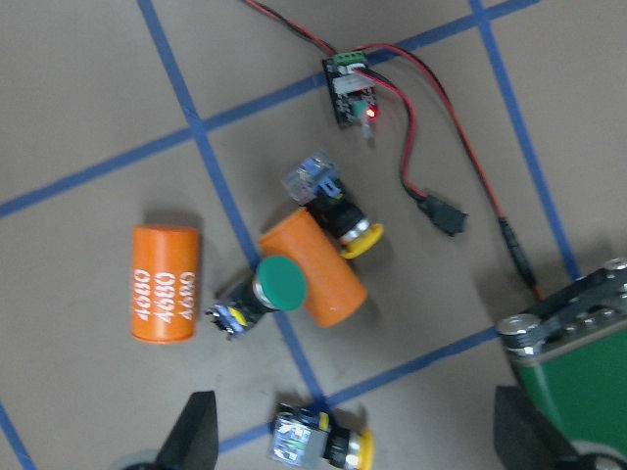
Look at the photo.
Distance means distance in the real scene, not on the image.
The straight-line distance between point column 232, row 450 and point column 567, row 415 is 267 mm.
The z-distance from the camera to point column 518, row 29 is 346 mm.
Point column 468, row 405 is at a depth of 376 mm.
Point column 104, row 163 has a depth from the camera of 350 mm.
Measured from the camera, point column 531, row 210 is 360 mm away.
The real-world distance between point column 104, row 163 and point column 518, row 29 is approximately 335 mm.
